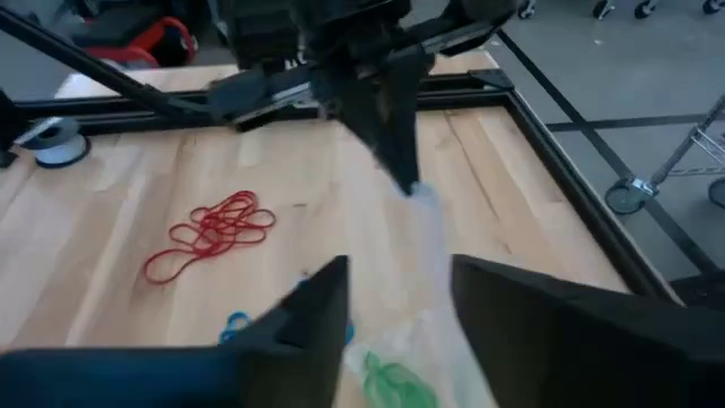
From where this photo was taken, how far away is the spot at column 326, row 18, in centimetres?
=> 19 centimetres
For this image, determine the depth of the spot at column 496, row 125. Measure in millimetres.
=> 549 millimetres
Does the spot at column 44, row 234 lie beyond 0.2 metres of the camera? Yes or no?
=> yes
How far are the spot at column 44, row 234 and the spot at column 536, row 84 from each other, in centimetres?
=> 221 centimetres
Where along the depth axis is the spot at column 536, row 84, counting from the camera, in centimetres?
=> 203 centimetres
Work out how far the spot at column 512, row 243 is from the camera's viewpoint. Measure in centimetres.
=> 40 centimetres
